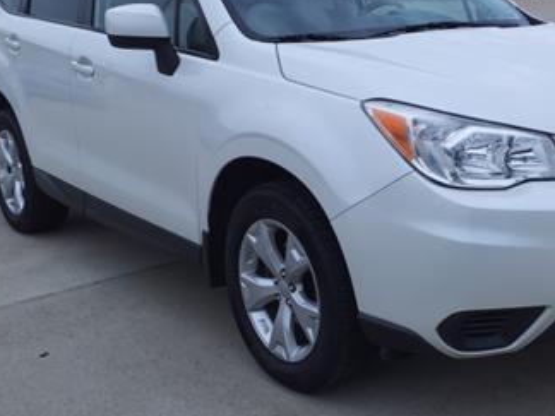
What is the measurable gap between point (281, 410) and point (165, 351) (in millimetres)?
833

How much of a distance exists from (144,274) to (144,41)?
1.74 meters

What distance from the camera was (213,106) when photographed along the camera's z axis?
12.1 feet

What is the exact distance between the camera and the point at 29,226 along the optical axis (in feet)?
19.7

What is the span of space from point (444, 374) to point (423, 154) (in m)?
1.20

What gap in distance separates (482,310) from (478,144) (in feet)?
1.72

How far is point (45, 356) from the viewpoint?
421 centimetres

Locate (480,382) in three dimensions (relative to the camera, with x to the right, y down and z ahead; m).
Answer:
(0.80, 0.69, 3.62)

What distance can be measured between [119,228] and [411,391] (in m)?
1.82

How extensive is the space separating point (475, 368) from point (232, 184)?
49.0 inches

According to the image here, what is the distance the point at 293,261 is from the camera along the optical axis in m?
3.42

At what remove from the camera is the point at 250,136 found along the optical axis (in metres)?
3.45

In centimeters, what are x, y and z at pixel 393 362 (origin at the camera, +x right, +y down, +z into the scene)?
(48, 63, 378)

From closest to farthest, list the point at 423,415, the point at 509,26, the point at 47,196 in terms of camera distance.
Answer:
the point at 423,415
the point at 509,26
the point at 47,196

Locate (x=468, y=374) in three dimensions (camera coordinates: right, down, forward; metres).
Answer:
(0.77, 0.67, 3.69)

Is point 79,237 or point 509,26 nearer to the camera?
point 509,26

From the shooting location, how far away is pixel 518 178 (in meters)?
2.85

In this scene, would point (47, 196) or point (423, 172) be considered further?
point (47, 196)

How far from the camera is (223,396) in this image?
12.1 ft

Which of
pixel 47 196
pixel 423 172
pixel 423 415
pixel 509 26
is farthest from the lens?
pixel 47 196

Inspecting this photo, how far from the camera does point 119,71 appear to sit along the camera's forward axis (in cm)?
438

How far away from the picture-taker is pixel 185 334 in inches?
171
